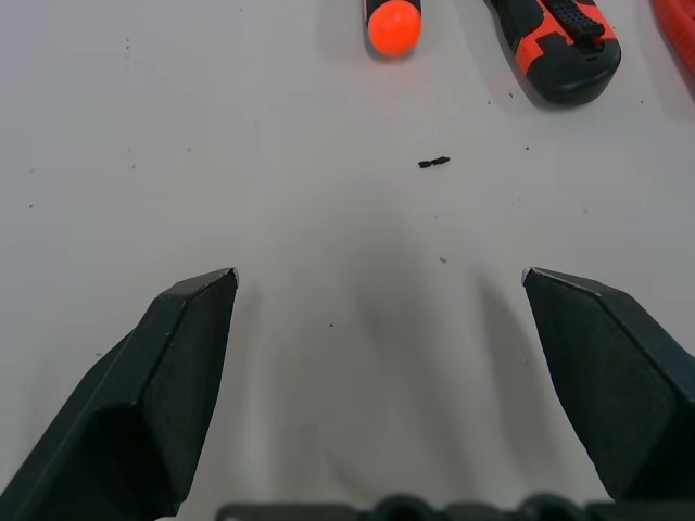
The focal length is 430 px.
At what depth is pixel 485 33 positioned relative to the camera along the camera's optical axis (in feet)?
0.57

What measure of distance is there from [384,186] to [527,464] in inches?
3.64

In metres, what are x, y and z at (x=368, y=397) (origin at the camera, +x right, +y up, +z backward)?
(0.006, -0.037, -0.118)

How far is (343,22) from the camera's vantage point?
0.18 meters

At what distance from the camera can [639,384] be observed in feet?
0.21

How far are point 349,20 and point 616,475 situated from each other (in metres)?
0.18

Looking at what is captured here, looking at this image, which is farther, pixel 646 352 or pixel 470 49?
pixel 470 49

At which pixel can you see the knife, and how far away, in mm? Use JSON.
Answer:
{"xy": [559, 45], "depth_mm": 156}

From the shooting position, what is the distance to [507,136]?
0.510 feet

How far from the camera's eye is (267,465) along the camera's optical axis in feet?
0.37

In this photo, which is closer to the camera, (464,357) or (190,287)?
(190,287)

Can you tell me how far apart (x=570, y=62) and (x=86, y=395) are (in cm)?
17.5

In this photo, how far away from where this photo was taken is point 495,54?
170 millimetres

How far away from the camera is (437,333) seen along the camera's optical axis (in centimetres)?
12.5

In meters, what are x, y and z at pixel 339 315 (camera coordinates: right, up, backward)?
(-0.002, -0.016, -0.128)

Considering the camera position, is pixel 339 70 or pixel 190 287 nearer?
pixel 190 287

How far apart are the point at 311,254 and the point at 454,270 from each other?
4.5 cm

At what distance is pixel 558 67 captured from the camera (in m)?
0.15
